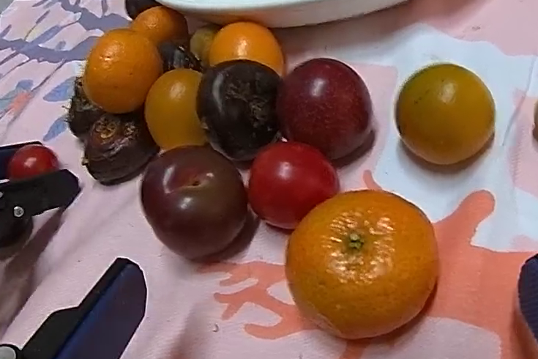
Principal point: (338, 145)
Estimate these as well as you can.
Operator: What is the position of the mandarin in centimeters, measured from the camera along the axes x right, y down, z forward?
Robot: (0.7, 3.4, 11.5)
